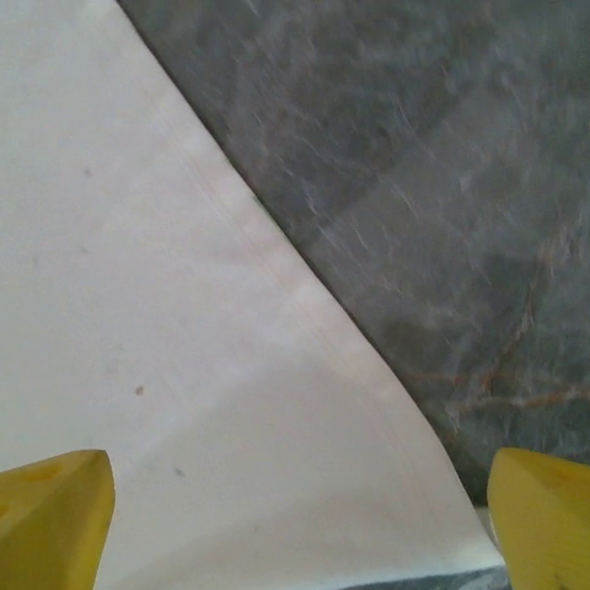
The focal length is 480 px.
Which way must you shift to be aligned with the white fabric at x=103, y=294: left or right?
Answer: left
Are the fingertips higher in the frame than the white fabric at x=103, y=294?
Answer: no
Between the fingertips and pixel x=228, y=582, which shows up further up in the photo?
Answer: the fingertips
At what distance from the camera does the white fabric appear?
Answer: about 10 inches
